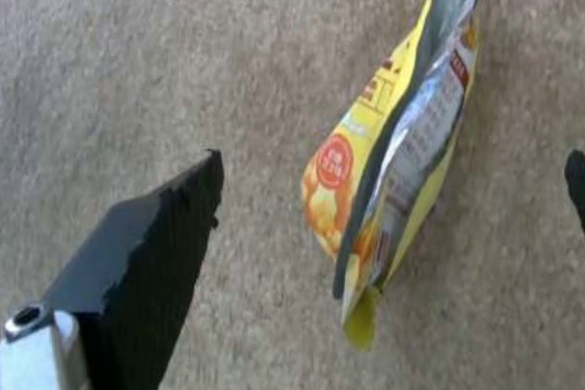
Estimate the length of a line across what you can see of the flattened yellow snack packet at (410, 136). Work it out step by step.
Actual size ≈ 4.3 cm
Edge pixels: (348, 108), (452, 155)
Size in the image = √((452 - 348)² + (155 - 108)²) = 114 px
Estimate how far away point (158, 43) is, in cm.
27.0
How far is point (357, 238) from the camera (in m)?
0.140
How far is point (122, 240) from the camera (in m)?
0.090
